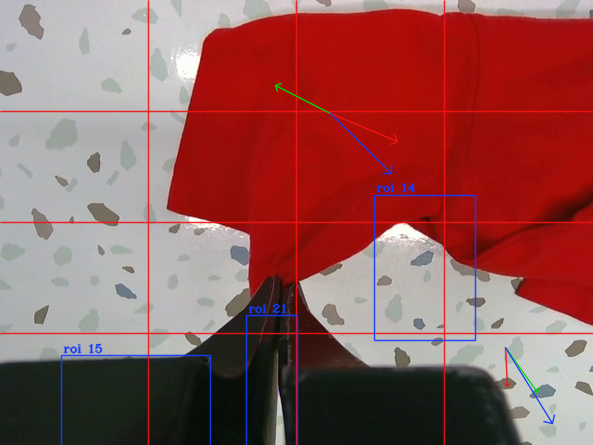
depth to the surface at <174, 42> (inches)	8.0
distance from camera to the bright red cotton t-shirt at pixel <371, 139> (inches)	7.6
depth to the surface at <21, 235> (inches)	9.3
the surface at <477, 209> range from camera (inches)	8.0
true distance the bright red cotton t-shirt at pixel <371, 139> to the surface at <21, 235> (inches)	9.2
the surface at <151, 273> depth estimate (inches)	9.6
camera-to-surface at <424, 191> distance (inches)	7.9
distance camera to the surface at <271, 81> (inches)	7.7
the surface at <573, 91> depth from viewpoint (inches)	7.3
